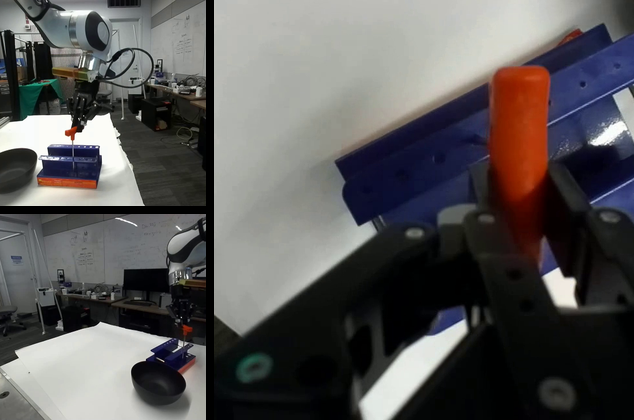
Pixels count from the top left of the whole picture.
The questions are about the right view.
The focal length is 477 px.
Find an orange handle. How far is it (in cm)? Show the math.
Pixel: (520, 121)
Edges: (489, 161), (547, 162)
Span in the image = sqrt((547 - 489)^2 + (162 - 161)^2) = 58 px
Physical span: about 1.8 cm
Depth = focal length * physical span / span in the image = 477 * 1.8 / 58 = 14.8 cm
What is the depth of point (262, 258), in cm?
31.1
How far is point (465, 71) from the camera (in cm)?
32.3
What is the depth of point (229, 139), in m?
0.310
